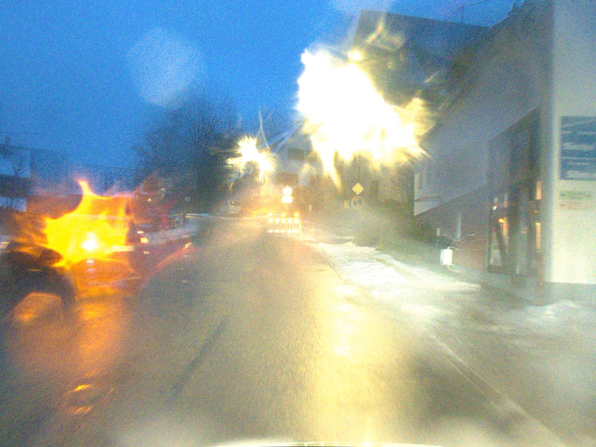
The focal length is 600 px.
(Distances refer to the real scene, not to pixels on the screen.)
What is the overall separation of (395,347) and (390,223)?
1795 centimetres

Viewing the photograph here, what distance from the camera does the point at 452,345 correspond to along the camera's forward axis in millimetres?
7345

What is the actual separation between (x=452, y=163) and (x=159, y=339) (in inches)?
530

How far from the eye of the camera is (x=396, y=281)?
45.5ft

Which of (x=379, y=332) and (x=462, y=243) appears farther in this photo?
(x=462, y=243)

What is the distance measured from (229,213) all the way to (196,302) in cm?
6327

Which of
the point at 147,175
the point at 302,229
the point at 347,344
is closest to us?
the point at 347,344

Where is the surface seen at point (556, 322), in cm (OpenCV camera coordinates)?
(386, 140, 894)

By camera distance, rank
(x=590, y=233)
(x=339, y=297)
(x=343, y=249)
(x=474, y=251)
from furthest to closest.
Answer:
(x=343, y=249) → (x=474, y=251) → (x=339, y=297) → (x=590, y=233)

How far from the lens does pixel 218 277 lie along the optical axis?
15.3 metres

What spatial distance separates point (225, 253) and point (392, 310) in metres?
14.0

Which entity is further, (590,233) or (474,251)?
(474,251)

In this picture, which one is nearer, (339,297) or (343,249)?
(339,297)

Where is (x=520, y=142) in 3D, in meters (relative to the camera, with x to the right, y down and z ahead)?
(5.48, -1.90, 14.71)

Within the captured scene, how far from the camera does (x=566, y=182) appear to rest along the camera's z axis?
10.1 metres

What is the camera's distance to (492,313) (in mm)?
9804

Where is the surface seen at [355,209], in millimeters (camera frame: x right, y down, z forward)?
(2724, -608, 28458)

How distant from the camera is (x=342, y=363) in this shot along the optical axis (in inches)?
260

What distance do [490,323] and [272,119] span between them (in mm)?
30565

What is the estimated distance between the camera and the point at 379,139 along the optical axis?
118 feet

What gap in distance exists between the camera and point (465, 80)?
14.6m

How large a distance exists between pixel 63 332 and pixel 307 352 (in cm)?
330

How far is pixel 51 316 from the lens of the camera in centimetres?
924
